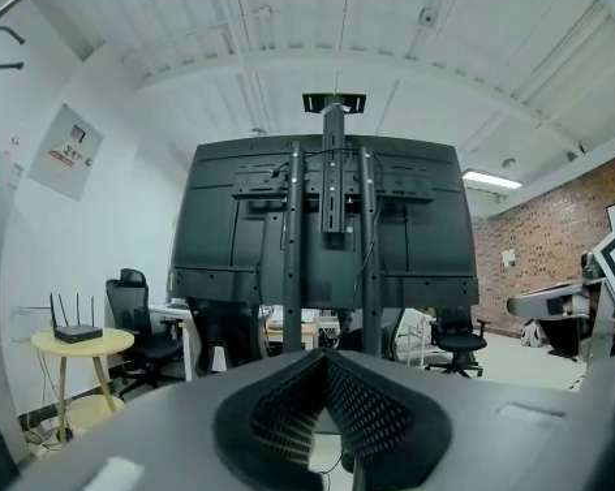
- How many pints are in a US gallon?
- 8 pints
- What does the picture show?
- A fisheye view of an office-like room, with the back of a large display on a stand in the middle, office chairs, a small round table and a brick wall, and black gripper fingers in the foreground.
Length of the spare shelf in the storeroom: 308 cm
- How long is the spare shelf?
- The spare shelf is 308 cm long.
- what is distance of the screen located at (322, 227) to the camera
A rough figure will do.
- approx. 56 cm
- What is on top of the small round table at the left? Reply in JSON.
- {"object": "black router with upright antennas"}
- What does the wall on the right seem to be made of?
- It seems to be made of brick.
